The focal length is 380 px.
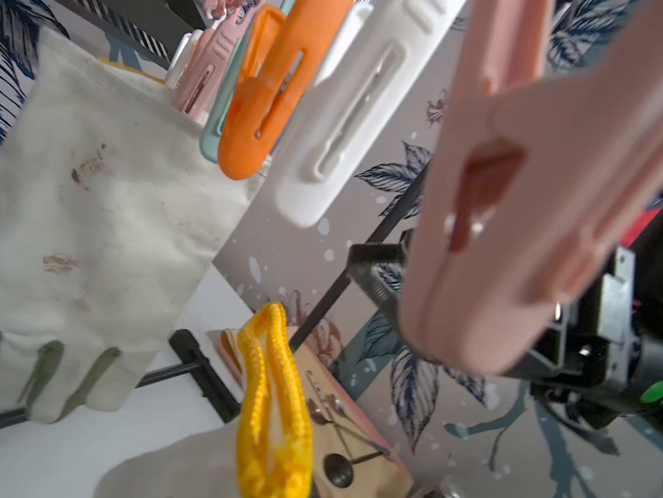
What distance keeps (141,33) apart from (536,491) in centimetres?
87.7

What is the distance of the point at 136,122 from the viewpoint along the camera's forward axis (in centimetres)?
18.7

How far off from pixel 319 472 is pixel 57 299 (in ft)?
1.591

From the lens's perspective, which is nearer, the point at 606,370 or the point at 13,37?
the point at 606,370

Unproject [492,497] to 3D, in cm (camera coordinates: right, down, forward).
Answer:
(28.1, 41.7, 72.0)

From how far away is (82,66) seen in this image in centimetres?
16.6

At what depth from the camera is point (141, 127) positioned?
188 mm

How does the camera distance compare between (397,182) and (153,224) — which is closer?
(153,224)

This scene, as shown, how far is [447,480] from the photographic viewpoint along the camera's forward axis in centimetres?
59.8

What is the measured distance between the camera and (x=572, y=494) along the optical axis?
681 millimetres

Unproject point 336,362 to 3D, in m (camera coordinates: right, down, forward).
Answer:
(0.005, 0.232, 0.841)

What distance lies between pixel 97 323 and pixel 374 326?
642 mm

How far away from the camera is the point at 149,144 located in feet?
0.635

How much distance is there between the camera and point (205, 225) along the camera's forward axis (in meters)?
0.228

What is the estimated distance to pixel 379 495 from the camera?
24.82 inches

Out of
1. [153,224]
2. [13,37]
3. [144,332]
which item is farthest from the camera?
[13,37]

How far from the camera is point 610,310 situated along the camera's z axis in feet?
0.605

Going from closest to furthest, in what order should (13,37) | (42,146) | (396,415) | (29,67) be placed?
(42,146), (13,37), (29,67), (396,415)

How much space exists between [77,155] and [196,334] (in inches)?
19.60

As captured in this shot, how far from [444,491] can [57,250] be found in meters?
0.589

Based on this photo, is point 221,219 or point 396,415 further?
point 396,415

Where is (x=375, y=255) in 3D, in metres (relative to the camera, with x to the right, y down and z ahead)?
(0.022, 0.004, 0.213)

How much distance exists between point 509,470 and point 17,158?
32.34 inches
